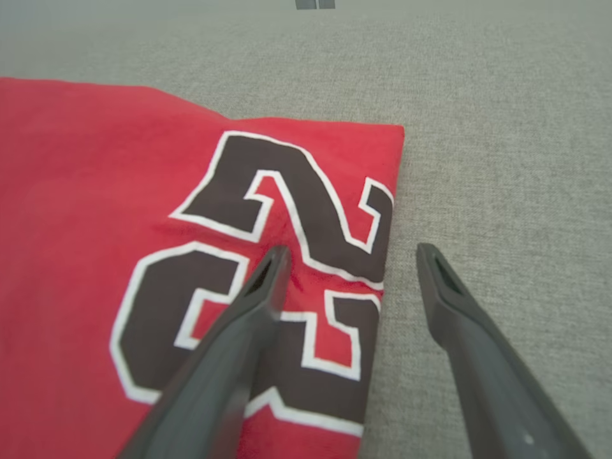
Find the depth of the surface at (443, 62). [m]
0.199 m.
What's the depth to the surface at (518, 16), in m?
0.240 m.
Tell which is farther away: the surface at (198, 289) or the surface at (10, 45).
The surface at (10, 45).
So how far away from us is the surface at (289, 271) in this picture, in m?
0.101 m.
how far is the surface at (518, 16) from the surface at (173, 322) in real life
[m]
0.333 m.
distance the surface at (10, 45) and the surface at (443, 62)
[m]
0.475 m.
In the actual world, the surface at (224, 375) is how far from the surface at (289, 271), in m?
0.040 m.
